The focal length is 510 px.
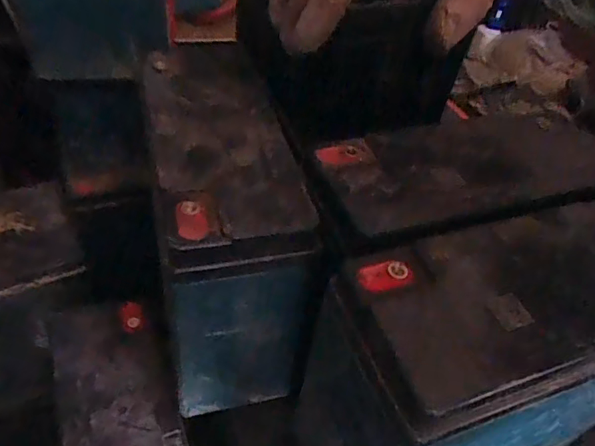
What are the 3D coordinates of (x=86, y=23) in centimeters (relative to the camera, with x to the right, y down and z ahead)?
(-15.5, -14.6, 37.6)

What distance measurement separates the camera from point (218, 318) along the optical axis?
26.6 cm

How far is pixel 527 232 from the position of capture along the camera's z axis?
0.24m

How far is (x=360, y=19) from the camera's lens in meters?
0.28

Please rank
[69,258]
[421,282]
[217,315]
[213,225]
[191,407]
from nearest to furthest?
[421,282], [213,225], [217,315], [191,407], [69,258]

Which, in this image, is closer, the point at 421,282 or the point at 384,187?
the point at 421,282

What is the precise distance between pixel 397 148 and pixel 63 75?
0.903ft

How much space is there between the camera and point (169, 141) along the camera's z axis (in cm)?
27.0

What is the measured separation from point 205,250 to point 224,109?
10.3 cm

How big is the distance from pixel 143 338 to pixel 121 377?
0.03 metres

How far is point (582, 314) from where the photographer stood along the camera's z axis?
209 mm

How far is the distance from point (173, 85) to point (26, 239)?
7.90 inches

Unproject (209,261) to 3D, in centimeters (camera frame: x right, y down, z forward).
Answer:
(-4.0, 1.8, 23.3)

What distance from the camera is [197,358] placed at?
29.0cm

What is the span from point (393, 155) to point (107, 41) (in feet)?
0.80

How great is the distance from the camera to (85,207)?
0.45 m

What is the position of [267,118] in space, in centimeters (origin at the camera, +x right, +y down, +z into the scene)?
(-1.8, -6.1, 29.7)

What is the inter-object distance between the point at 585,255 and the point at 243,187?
16.3 centimetres

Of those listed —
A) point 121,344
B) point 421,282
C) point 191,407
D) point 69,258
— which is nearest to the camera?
point 421,282

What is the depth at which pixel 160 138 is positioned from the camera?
272mm

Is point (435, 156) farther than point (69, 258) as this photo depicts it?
No

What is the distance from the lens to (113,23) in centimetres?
37.5

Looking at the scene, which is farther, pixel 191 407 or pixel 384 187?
pixel 191 407
